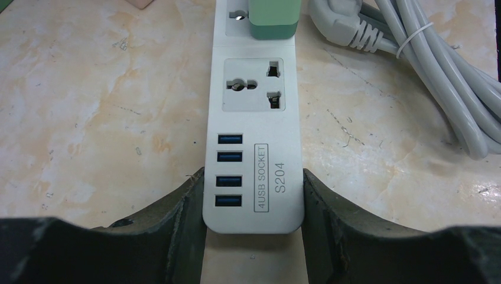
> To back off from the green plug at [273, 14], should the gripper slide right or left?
left
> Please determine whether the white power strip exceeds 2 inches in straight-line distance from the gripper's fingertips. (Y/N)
N
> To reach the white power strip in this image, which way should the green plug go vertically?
down
